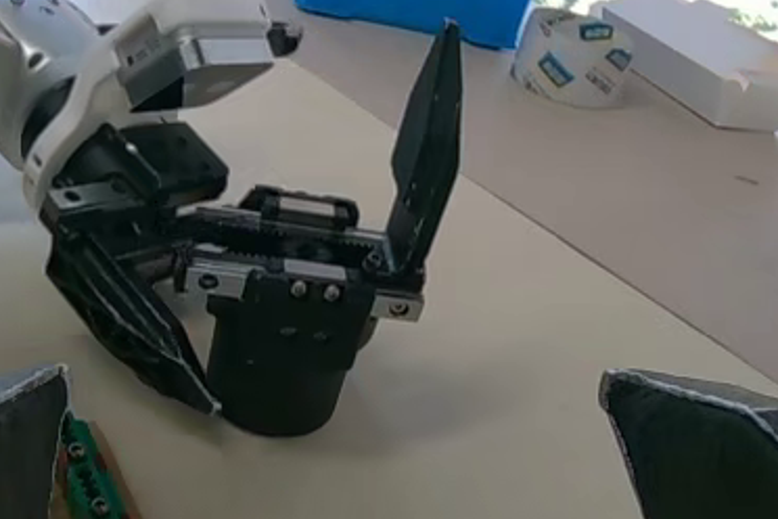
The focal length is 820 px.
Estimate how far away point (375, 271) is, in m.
0.25
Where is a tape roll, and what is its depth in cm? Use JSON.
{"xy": [574, 59], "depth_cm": 57.4}
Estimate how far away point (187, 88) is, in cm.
26.2
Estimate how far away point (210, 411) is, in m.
0.26
